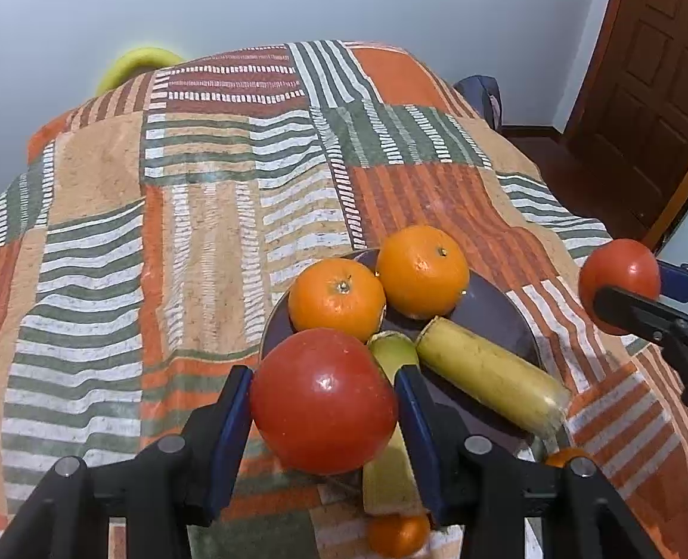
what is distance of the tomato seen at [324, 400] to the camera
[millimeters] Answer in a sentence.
The distance between the lens and the tomato seen at [324, 400] is 94 mm.
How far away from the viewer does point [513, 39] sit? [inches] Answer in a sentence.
The estimated depth of point [513, 39] from the camera is 50.2 in.
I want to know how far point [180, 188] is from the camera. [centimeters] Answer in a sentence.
The range from the camera to point [180, 188] is 32.6 cm.
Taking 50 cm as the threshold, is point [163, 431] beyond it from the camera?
No
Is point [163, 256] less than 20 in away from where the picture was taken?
Yes
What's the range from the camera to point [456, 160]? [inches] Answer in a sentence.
In camera coordinates, point [456, 160] has a depth of 15.8 in.
